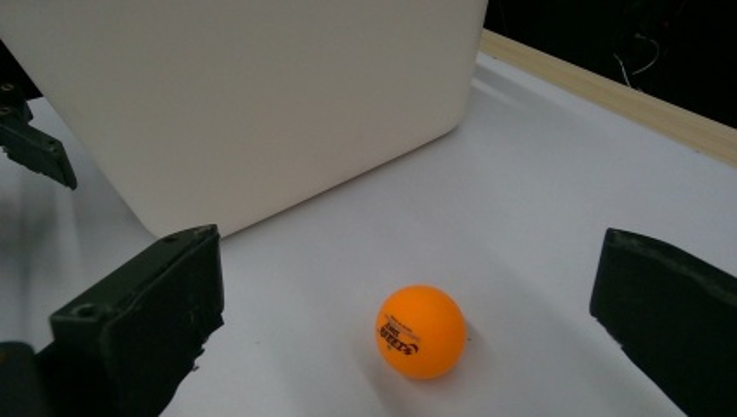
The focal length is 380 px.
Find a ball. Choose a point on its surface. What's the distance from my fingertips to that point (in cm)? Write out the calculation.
Where the fingertips would meet: at (397, 230), depth ≈ 11.2 cm
Ball: at (421, 332), depth ≈ 15.2 cm
Forward = object depth − fingertip depth = 15.2 − 11.2 = 4.0 cm
Right of the fingertips ≈ 1.3 cm
Down from the fingertips ≈ 4.4 cm
Distance = √(forward² + right² + down²) = √(4.0² + 1.3² + 4.4²) = 6.1 cm
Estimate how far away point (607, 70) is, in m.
1.318
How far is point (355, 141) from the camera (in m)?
0.239
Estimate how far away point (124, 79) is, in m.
0.147
